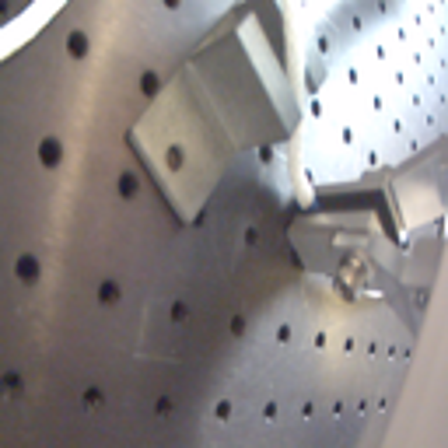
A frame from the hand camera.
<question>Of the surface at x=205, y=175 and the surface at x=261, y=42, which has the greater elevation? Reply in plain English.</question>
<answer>The surface at x=261, y=42 is higher.</answer>
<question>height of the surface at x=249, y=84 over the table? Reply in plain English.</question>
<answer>Its height is 23 millimeters.</answer>
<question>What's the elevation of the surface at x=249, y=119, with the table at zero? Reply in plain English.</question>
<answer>It's 16 millimeters up.</answer>
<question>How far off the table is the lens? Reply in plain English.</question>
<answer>The camera is at 102 millimeters.</answer>
